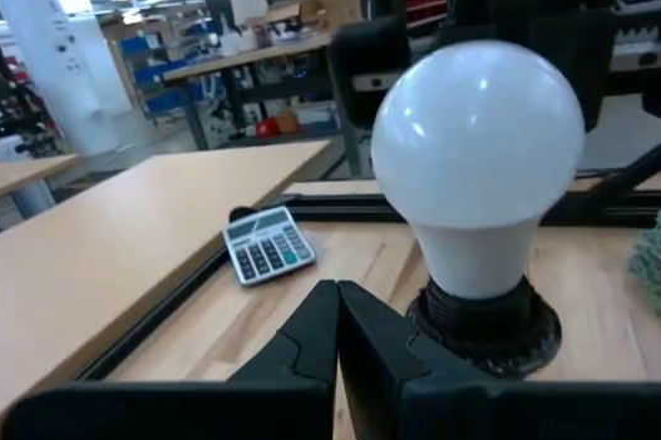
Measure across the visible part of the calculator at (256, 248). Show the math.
Physical size: about 11.7 cm
Edge pixels: (232, 257), (300, 232)
Size in pixels = sqrt((300 - 232)^2 + (257 - 232)^2) = 72 px
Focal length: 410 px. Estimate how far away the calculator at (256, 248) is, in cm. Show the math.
Depth = focal length * physical size / size in pixels = 410 * 11.7 / 72 = 66.6 cm
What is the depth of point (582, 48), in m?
0.165
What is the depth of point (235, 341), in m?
0.494
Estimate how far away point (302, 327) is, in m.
0.075
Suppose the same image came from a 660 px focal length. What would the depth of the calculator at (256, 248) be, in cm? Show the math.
Depth = focal length * physical size / size in pixels = 660 * 11.7 / 72 = 107.2 cm
